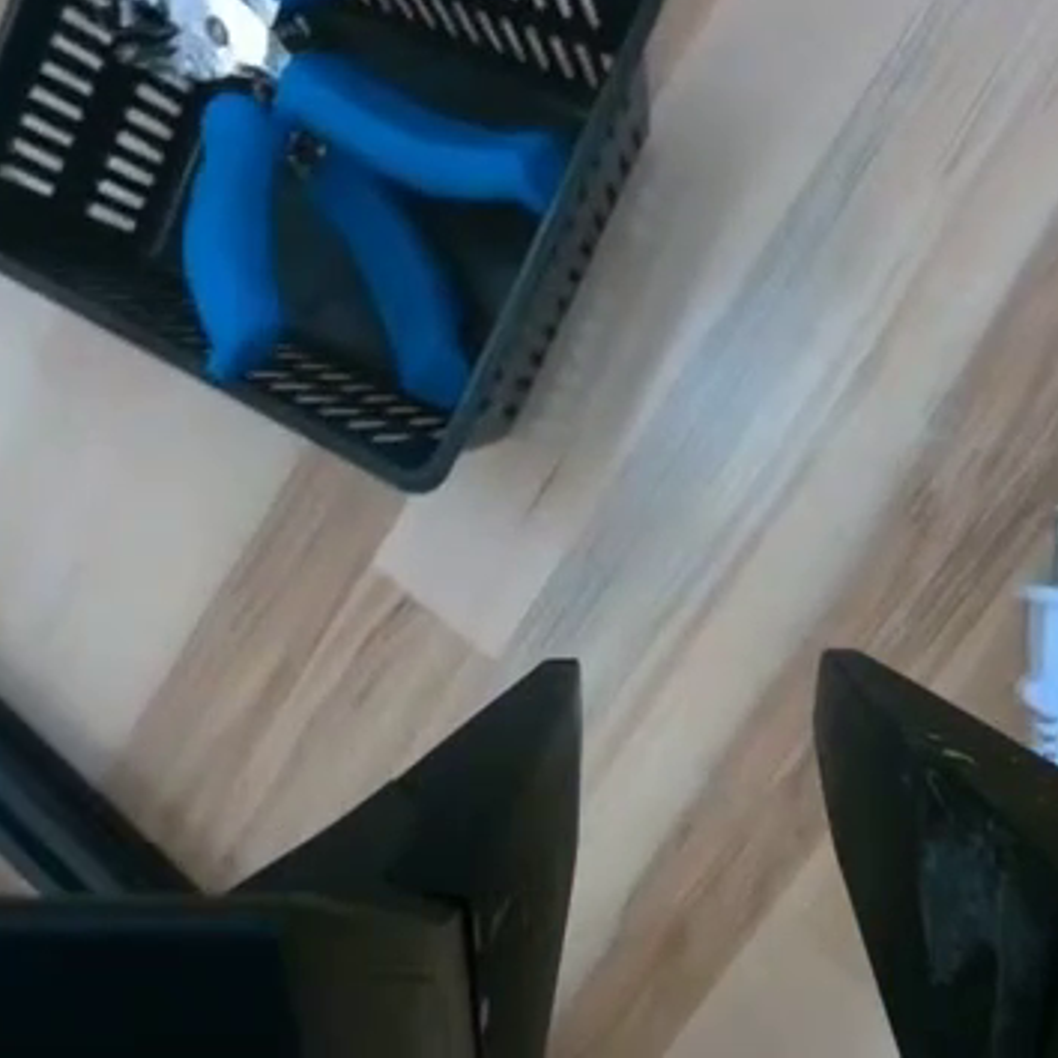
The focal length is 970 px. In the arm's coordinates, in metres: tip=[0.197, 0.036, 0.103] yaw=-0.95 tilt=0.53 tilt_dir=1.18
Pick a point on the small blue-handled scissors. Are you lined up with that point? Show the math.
Small blue-handled scissors: pixel (336, 210)
Going straight down, the gripper lands at: (820, 661)
Gap right in the image ~ -0.113 m
Gap up in the image ~ 0.110 m
Image right, in the arm's axes = (cos(yaw), sin(yaw)) = (cos(-0.95), sin(-0.95)) = (0.582, -0.813)
Image up, in the arm's axes = (-sin(yaw), cos(yaw)) = (0.813, 0.582)
Move = gap right * image right + gap up * image up = -0.113 * (0.582, -0.813) + 0.110 * (0.813, 0.582) = (0.024, 0.156) m
Target = tip + move = (0.197, 0.036) + (0.024, 0.156) = (0.221, 0.192) m
Length of the move = sqrt(0.024**2 + 0.156**2) = 0.158 m
Lined up (within 0.02 m)? 0.158 >= 0.02, so no
